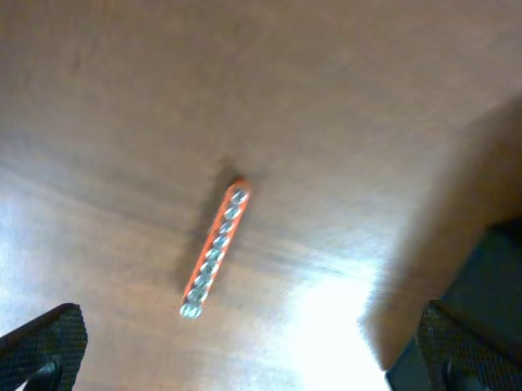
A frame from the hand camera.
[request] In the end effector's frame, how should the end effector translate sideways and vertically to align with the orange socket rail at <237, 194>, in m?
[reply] Left by 0.012 m, then down by 0.041 m.
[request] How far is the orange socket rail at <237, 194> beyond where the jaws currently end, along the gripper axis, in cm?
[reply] 16.2 cm.
